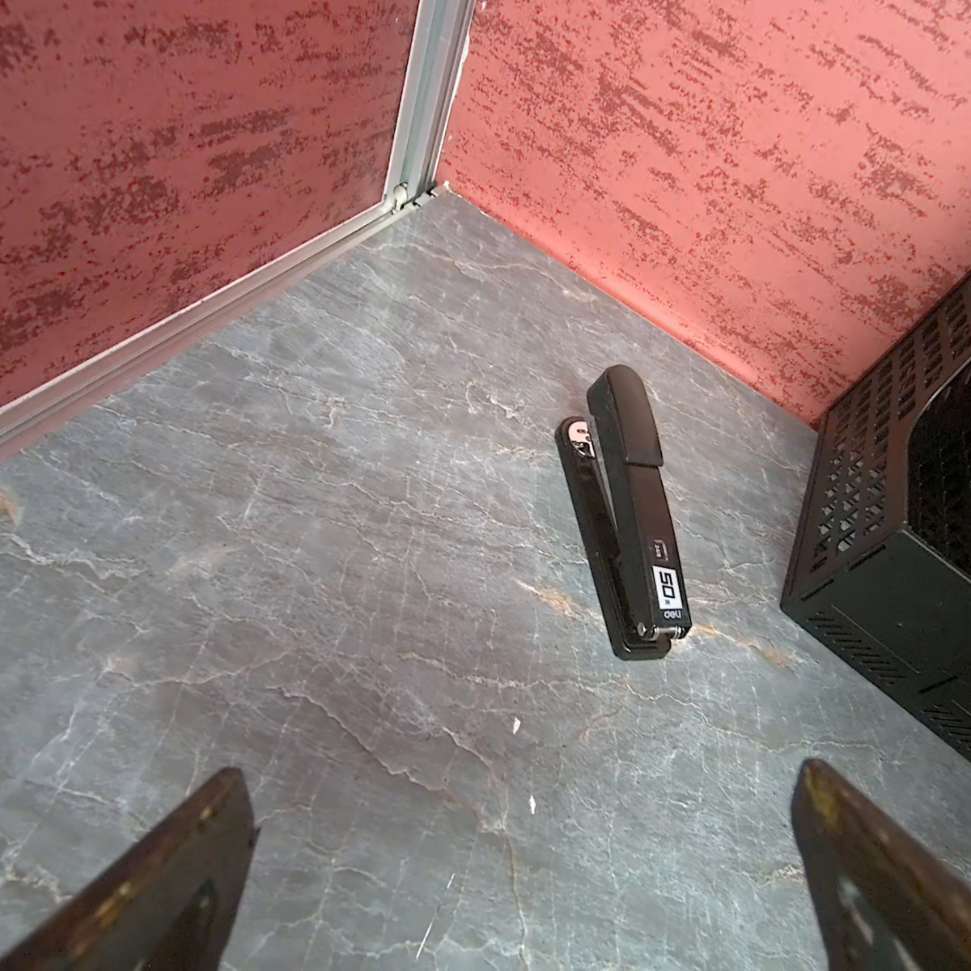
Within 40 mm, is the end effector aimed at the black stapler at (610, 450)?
no
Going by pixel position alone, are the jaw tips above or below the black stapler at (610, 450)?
below
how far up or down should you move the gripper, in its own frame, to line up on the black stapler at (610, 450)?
34 mm down
